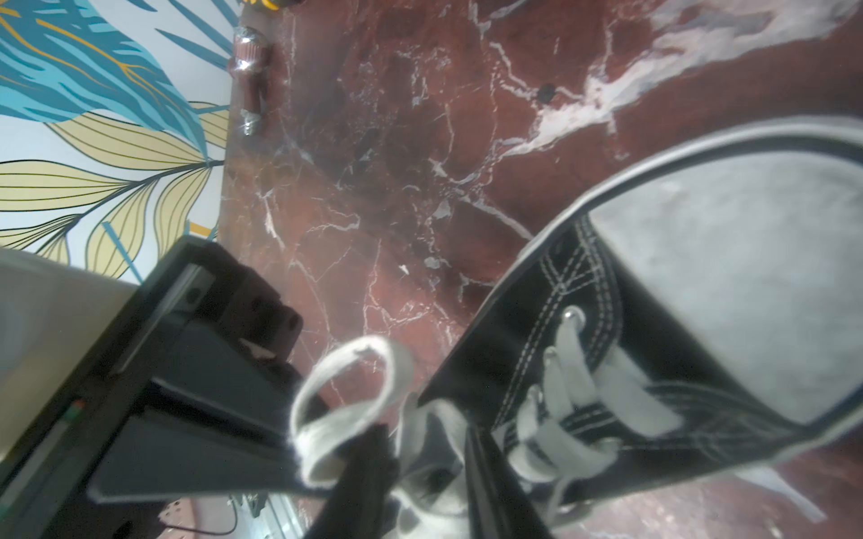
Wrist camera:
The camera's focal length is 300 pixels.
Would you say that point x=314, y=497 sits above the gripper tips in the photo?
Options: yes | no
no
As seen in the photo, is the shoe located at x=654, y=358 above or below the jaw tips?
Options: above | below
above
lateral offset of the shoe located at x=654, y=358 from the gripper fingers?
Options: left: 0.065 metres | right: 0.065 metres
right: 0.065 metres
